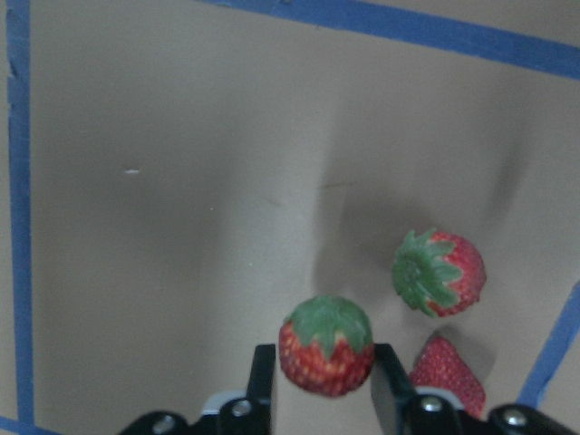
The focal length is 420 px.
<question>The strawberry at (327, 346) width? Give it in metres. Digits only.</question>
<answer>0.034</answer>
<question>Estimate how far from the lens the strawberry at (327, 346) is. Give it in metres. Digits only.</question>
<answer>0.144</answer>
